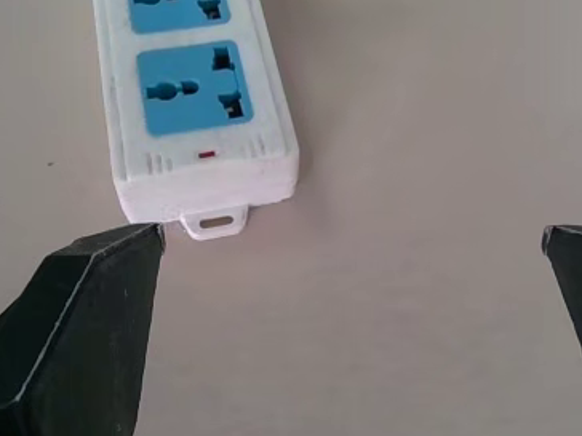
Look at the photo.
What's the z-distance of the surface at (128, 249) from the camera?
89mm

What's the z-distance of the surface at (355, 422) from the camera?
210mm

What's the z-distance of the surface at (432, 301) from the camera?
228mm

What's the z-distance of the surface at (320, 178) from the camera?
244mm

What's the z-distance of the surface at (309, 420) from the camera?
209mm

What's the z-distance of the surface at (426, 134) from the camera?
256mm

